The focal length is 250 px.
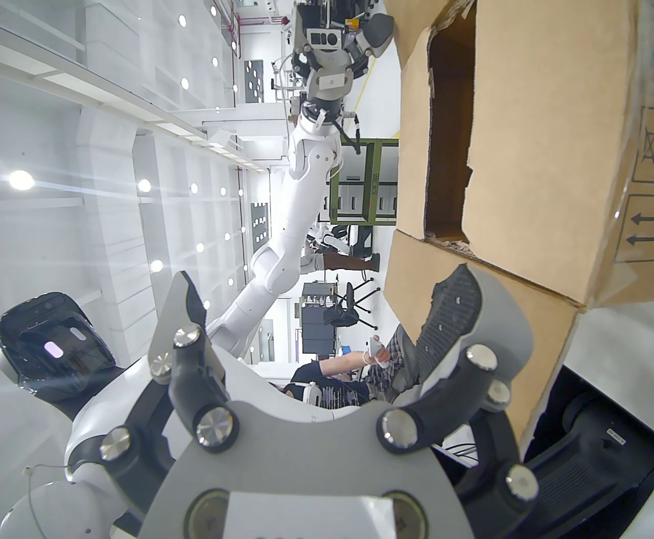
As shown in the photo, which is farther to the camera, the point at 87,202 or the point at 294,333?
the point at 294,333

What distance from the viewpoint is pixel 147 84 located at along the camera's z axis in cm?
403.7

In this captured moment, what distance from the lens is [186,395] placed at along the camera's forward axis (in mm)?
65

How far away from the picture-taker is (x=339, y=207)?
2.259 m

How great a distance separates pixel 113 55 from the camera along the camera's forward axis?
3435 mm

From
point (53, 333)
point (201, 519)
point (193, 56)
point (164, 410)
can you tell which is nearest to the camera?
point (201, 519)

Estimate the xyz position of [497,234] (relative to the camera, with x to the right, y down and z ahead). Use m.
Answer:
(0.133, -0.019, 0.172)

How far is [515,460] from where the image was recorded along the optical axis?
0.061 meters

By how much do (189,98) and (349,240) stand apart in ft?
14.704

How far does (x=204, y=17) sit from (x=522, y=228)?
7525mm

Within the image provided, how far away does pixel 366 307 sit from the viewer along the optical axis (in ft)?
12.877

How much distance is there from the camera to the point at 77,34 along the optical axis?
2.959m

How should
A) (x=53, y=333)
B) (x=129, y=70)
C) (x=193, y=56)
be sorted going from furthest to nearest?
(x=193, y=56)
(x=129, y=70)
(x=53, y=333)

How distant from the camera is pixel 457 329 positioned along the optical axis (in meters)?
0.077

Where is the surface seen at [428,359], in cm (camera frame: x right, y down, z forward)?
(3.8, 3.4, 8.1)

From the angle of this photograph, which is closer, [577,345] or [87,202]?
[577,345]

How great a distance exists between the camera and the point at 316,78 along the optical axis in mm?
346

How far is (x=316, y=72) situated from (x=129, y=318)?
18.078ft

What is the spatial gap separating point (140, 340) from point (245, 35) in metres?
7.370

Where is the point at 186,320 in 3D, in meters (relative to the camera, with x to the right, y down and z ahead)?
(-0.049, 0.023, 0.091)

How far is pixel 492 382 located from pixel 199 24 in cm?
740.0

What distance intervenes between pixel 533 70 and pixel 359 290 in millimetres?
4056

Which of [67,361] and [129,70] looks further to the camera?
[129,70]
